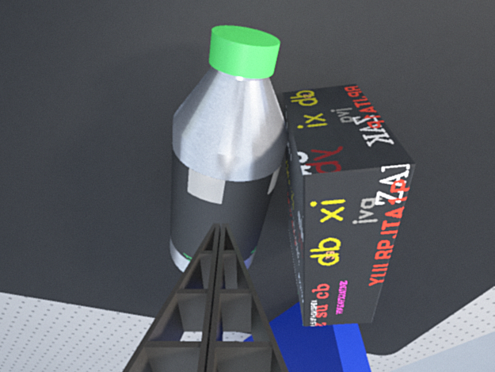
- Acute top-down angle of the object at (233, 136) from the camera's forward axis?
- around 10 degrees
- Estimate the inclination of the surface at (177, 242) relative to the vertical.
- around 40 degrees
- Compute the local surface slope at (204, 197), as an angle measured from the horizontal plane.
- around 17 degrees
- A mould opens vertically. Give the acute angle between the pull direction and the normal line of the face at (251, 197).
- around 28 degrees
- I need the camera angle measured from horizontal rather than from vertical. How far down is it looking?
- around 51 degrees
